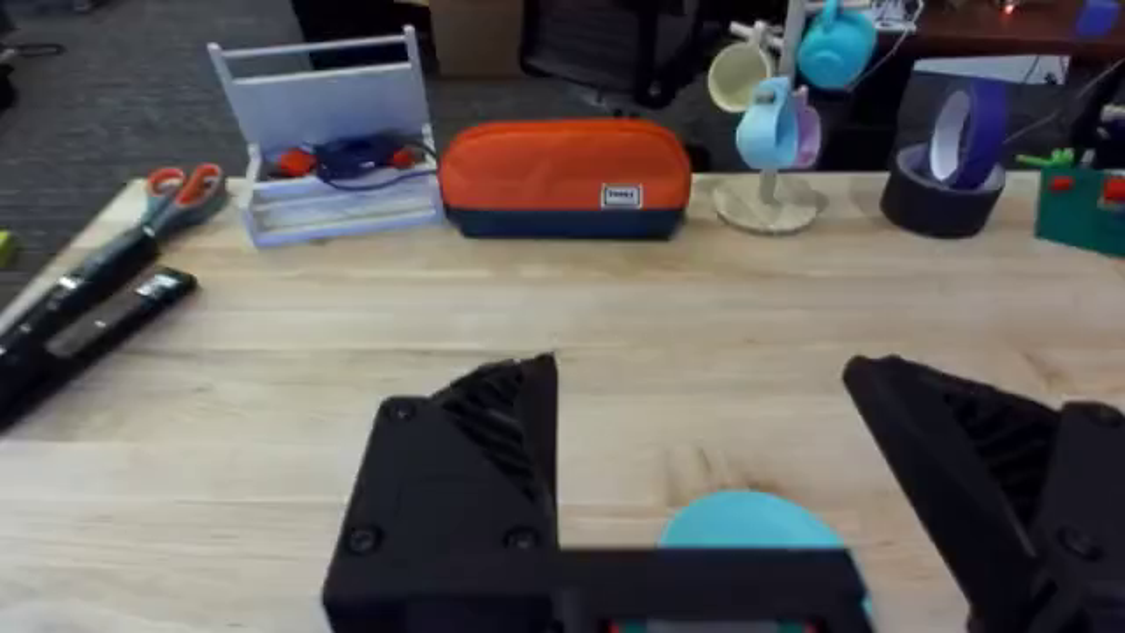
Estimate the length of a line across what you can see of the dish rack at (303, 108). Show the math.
Actual span ≈ 18.7 cm
Edges: (247, 144), (428, 116)
Span in pixels = √((428 − 247)² + (144 − 116)²) = 183 px
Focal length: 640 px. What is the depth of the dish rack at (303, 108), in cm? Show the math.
Distance from the camera = focal length × actual span ÷ span in pixels = 640 × 18.7 ÷ 183 = 65.4 cm
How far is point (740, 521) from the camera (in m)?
0.384
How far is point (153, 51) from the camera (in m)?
3.540
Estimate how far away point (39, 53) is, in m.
3.572
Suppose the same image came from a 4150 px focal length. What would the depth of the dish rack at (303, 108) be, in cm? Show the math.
Distance from the camera = focal length × actual span ÷ span in pixels = 4150 × 18.7 ÷ 183 = 424.1 cm
